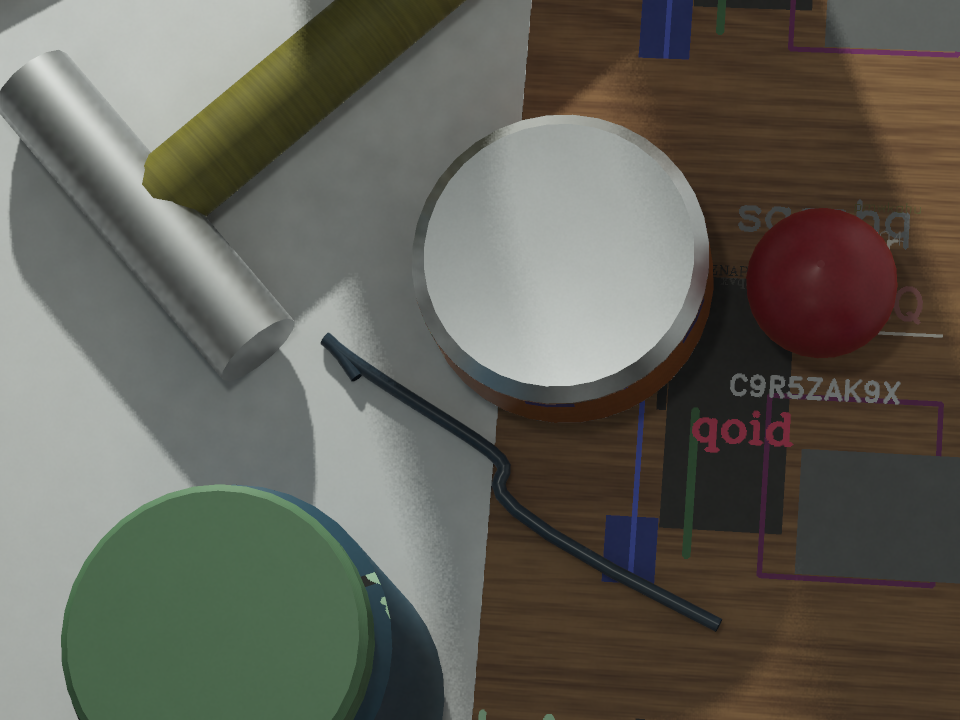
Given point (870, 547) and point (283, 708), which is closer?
point (283, 708)

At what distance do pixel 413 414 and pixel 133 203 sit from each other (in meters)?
0.102

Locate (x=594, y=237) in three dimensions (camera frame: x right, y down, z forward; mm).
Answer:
(32, -35, 891)

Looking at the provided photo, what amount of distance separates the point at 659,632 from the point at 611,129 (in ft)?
0.473

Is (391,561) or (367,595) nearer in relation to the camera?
(367,595)

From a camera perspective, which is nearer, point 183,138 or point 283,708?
point 283,708

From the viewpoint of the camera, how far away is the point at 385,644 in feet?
2.602

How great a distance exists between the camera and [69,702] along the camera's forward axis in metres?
0.914

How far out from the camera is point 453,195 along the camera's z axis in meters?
0.899

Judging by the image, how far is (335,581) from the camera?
77.9 centimetres

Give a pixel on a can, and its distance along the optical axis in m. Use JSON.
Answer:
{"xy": [563, 268], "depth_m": 0.890}

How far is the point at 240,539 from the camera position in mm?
784

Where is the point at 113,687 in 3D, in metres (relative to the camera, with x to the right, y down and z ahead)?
(-0.091, 0.081, 0.780)

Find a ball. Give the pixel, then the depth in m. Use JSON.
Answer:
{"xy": [821, 283], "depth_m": 0.874}

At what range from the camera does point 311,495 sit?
92.0 centimetres

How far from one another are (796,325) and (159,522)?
0.199 meters

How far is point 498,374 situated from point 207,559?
0.436 ft

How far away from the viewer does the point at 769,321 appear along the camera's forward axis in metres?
0.886

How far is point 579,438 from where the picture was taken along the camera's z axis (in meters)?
0.915
